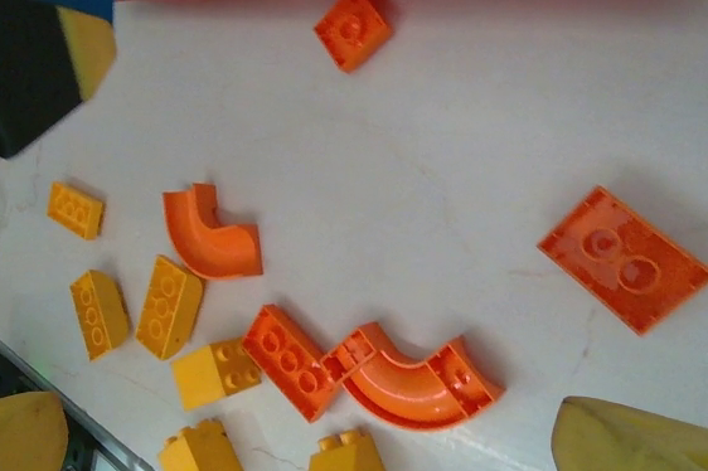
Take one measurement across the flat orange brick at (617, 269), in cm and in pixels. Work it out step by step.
Actual span ~ 3.0 cm
Edges: (596, 295), (653, 228)
Span in pixels = sqrt((653 - 596)**2 + (295 - 228)**2) = 88 px
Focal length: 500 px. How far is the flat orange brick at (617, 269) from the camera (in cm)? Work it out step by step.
Distance = focal length * actual span / span in pixels = 500 * 3.0 / 88 = 17.0 cm
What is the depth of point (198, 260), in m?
0.313
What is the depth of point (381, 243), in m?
0.258
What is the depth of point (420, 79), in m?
0.245
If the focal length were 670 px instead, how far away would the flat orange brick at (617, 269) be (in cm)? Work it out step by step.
Distance = focal length * actual span / span in pixels = 670 * 3.0 / 88 = 22.8 cm
